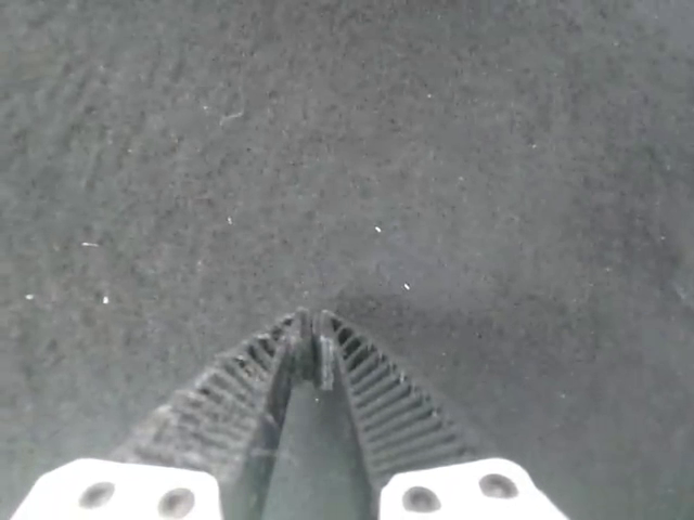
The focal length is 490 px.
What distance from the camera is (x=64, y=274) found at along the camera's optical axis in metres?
0.131

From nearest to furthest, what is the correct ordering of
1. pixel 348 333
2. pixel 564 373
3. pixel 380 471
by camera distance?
pixel 380 471
pixel 348 333
pixel 564 373

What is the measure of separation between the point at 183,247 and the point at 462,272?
7.8cm

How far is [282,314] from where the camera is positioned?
135mm

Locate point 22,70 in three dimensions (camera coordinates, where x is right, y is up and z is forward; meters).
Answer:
(-0.086, 0.049, 0.132)

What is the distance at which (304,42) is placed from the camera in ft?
0.456

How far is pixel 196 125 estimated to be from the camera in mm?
135

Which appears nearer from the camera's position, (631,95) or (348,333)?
(348,333)

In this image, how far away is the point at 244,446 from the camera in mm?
85

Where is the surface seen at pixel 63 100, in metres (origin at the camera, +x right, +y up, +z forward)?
(-0.075, 0.041, 0.133)

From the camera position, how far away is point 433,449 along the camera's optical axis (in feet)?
0.286

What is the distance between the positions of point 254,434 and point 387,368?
32 millimetres

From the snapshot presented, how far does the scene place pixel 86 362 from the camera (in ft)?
0.430

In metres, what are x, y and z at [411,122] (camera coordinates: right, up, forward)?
(0.020, 0.037, 0.140)

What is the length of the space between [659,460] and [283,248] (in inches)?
4.87

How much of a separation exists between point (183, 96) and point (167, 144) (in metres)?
0.014

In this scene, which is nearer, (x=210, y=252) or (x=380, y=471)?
(x=380, y=471)

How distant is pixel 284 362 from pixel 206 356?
34 mm

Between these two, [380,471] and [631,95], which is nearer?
[380,471]

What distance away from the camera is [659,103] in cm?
14.7

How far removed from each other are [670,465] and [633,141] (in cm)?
9.5

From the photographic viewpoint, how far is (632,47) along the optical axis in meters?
0.147

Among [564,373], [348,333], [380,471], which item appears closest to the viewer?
[380,471]
